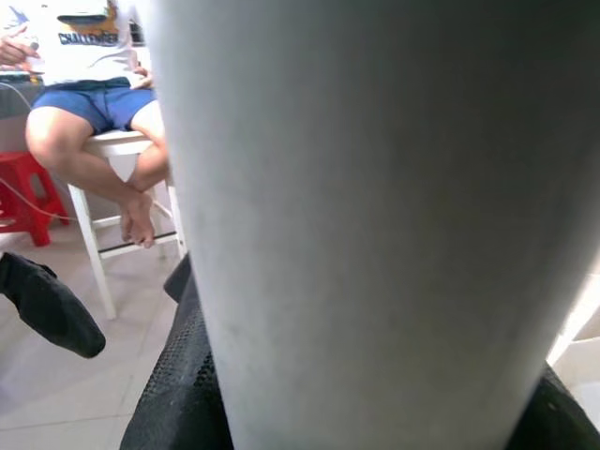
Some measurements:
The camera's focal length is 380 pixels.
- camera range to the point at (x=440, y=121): 5 cm
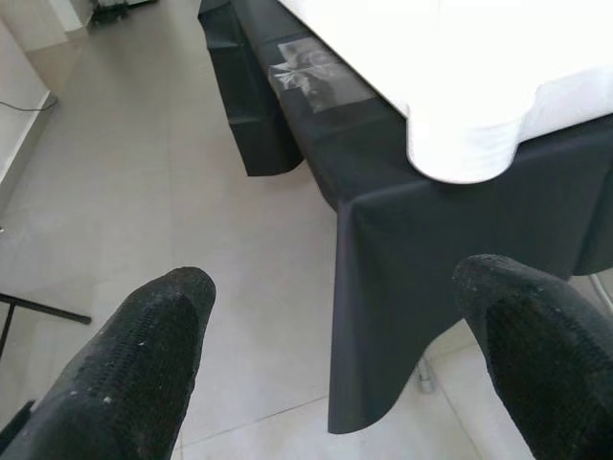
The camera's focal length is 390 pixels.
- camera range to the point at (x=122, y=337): 7 cm
